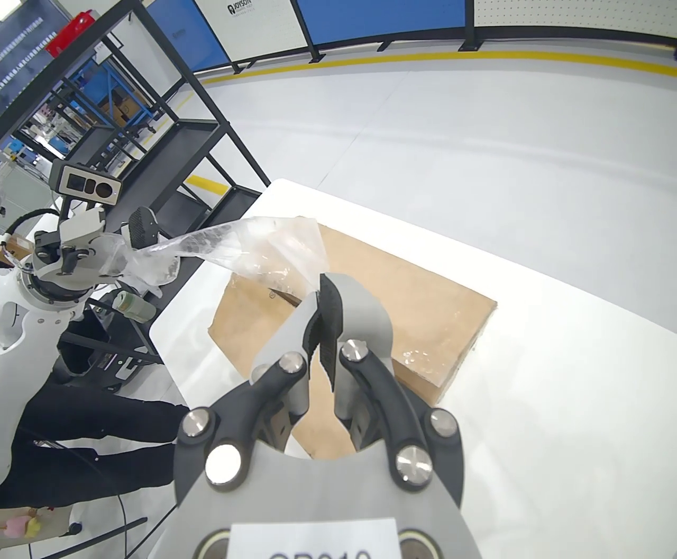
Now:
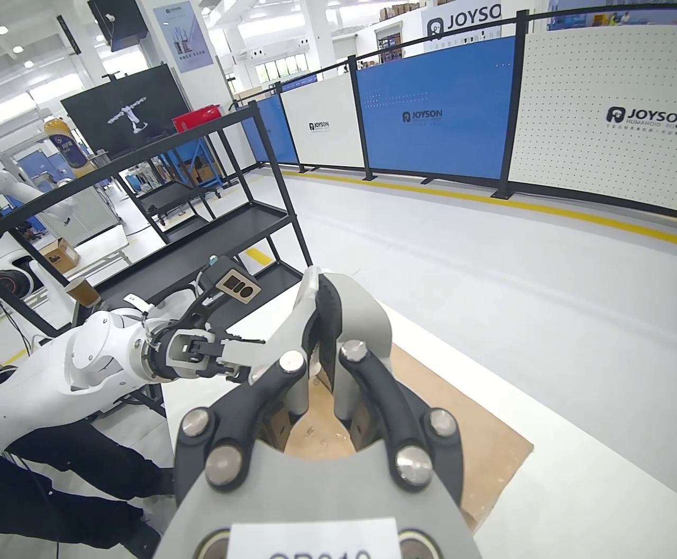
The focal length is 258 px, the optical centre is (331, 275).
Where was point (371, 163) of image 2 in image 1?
[313, 39]
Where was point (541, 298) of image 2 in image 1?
[519, 158]
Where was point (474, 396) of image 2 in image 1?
[446, 268]
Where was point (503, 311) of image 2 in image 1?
[481, 181]
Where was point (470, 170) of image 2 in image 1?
[431, 21]
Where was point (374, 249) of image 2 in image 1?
[339, 146]
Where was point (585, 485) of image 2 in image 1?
[560, 328]
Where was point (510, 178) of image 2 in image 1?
[476, 23]
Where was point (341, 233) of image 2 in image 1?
[300, 137]
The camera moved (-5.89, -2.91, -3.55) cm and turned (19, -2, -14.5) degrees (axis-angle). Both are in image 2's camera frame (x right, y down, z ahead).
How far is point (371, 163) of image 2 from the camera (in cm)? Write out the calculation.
In image 1: (313, 39)
Lens distortion: too large to triangulate
Depth: about 277.1 cm
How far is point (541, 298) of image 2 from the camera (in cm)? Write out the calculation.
In image 1: (519, 158)
Lens distortion: too large to triangulate
Depth: about 120.8 cm
